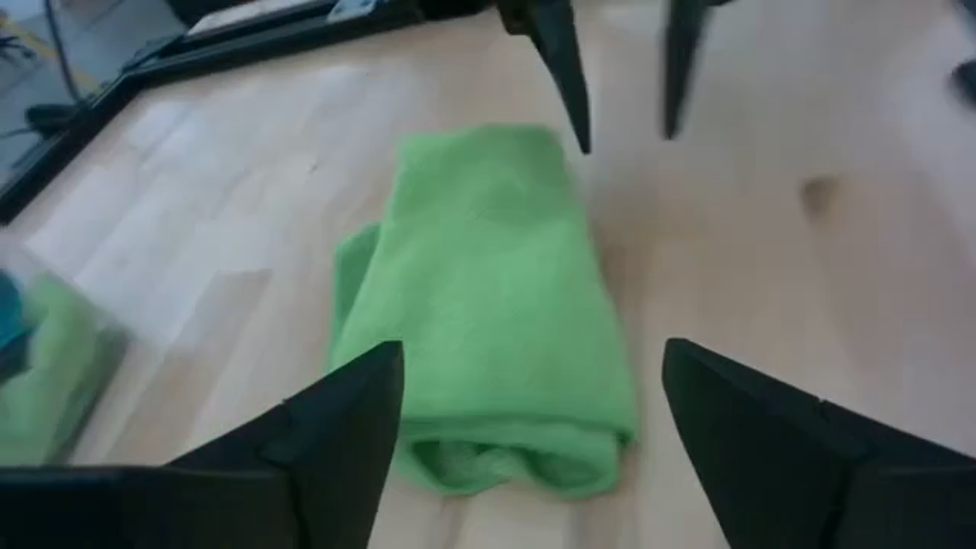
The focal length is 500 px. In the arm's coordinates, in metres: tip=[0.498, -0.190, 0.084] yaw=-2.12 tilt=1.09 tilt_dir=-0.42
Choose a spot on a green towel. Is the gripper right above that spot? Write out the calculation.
Green towel: at (468, 282)
Where the gripper would land: (578, 485)
Error right in the image: about -0.032 m
Error up in the image: about 0.072 m
Image right, in the arm's axes = (cos(yaw), sin(yaw)) = (cos(-2.12), sin(-2.12)) = (-0.522, -0.853)
Image up, in the arm's axes = (-sin(yaw), cos(yaw)) = (0.853, -0.522)
Move = error right * image right + error up * image up = -0.032 * (-0.522, -0.853) + 0.072 * (0.853, -0.522) = (0.078, -0.010) m
Target = tip + move = (0.498, -0.190) + (0.078, -0.010) = (0.576, -0.200) m
Distance to move = sqrt(0.078^2 + (-0.010)^2) = 0.079 m
Lined up (within 0.02 m)? 0.079 >= 0.02, so no
